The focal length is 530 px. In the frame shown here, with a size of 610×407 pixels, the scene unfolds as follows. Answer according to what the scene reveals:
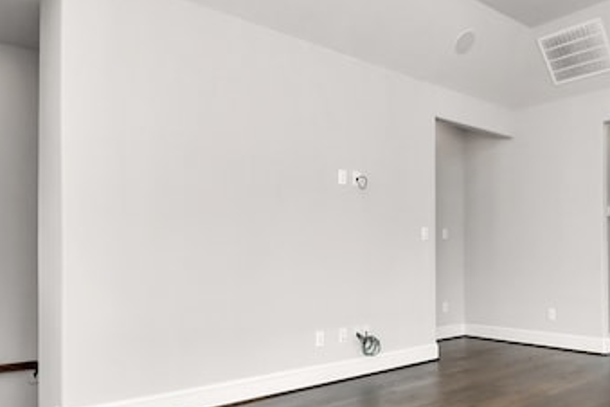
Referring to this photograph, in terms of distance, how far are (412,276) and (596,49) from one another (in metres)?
2.81

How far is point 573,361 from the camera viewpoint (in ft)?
15.0

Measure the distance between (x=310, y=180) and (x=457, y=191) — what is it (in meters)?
2.84

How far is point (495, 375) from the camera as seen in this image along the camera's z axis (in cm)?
420

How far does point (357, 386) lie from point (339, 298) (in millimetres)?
737

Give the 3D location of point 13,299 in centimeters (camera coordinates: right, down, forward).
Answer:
(-228, 80, 465)

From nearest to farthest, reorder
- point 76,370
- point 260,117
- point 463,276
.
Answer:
point 76,370 → point 260,117 → point 463,276

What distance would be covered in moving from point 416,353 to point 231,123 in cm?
267

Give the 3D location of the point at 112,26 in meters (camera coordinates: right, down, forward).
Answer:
(-1.12, -1.05, 3.57)

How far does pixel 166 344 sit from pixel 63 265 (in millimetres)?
769

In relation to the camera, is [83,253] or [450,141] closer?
[83,253]

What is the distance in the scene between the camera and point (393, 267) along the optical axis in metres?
4.77

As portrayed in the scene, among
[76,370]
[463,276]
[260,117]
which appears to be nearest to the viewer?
[76,370]

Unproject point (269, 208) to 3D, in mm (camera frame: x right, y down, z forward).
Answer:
(-241, 47, 4067)

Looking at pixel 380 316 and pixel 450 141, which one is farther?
pixel 450 141

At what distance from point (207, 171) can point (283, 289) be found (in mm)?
1025

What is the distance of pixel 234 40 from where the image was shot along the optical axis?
4011 mm

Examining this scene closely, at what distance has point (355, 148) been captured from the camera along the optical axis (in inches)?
181

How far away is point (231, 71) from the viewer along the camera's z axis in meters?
3.98

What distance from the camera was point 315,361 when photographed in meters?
4.18

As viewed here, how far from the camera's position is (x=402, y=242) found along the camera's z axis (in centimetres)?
486

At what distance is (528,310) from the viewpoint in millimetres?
5562

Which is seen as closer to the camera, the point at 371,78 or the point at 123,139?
the point at 123,139
